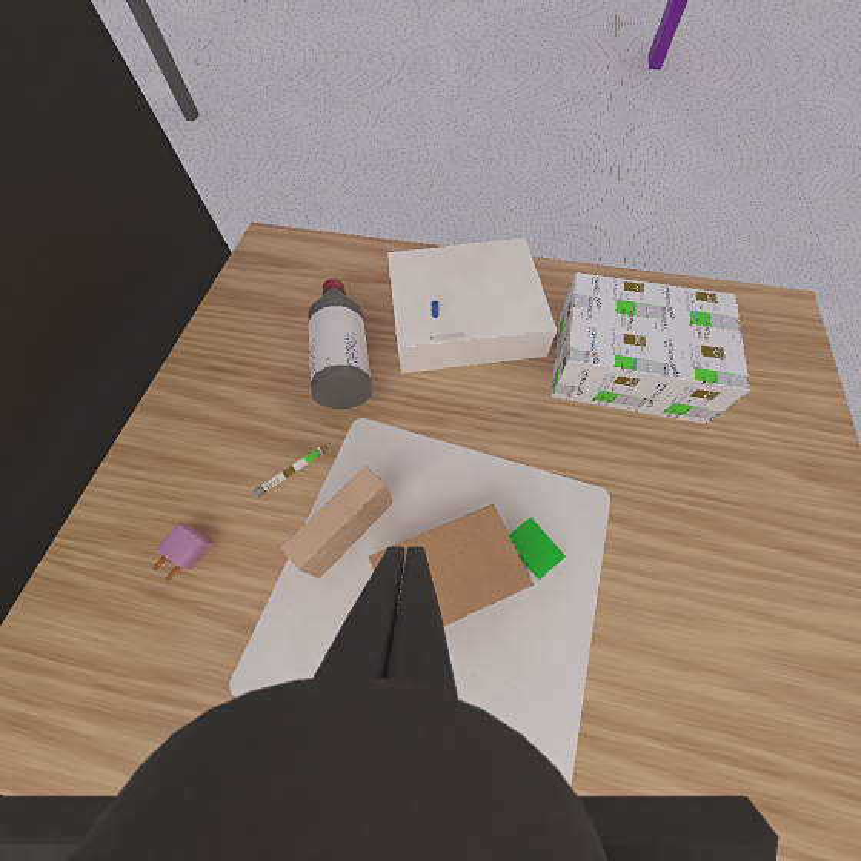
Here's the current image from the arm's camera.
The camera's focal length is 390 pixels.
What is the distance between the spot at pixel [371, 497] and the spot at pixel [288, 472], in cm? 13.1 centimetres
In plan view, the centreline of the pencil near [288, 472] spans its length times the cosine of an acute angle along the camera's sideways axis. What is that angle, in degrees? 38°
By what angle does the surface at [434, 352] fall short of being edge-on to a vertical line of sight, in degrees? 0°
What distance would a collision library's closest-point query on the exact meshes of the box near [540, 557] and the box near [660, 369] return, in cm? 15.9 centimetres
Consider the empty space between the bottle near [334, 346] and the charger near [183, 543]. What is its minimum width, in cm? 18.6 centimetres
